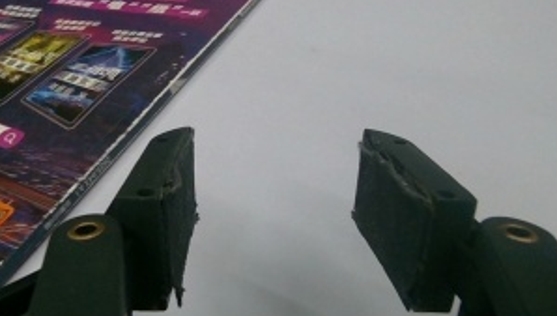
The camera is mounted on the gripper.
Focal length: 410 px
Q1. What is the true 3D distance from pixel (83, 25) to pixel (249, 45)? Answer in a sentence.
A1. The distance from pixel (83, 25) to pixel (249, 45) is 10.7 cm.

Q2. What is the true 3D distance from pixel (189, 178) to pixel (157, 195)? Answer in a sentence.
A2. The distance from pixel (189, 178) to pixel (157, 195) is 2.3 cm.

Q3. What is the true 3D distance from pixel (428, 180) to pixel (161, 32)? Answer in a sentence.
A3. The distance from pixel (428, 180) to pixel (161, 32) is 19.7 cm.

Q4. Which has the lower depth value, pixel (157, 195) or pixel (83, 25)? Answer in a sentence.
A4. Of pixel (157, 195) and pixel (83, 25), nearest the camera position is pixel (157, 195).

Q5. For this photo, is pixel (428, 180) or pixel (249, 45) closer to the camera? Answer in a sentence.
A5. Between pixel (428, 180) and pixel (249, 45), the one that comes first in depth is pixel (428, 180).

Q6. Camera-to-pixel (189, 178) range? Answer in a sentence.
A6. From the lens, pixel (189, 178) is about 9.6 cm away.

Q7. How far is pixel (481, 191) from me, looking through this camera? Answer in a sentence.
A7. Relative to the camera, pixel (481, 191) sits at a depth of 16.3 cm.

